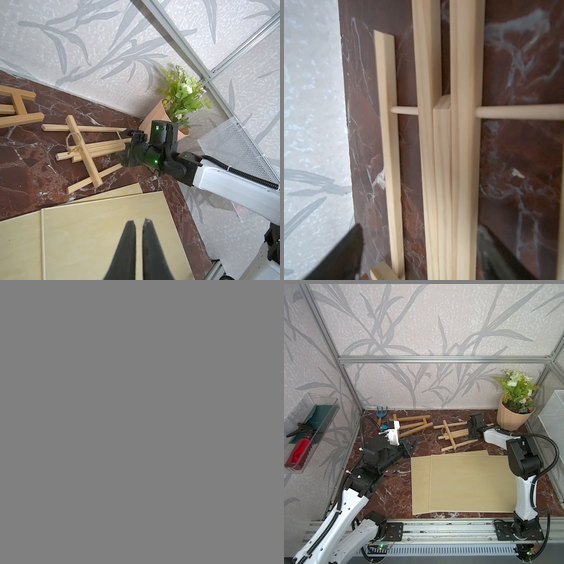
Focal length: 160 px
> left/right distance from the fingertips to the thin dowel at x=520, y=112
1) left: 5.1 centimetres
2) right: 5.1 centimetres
2)
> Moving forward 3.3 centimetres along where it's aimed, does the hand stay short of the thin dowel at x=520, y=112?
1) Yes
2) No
2)
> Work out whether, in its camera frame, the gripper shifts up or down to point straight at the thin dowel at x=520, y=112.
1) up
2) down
1)
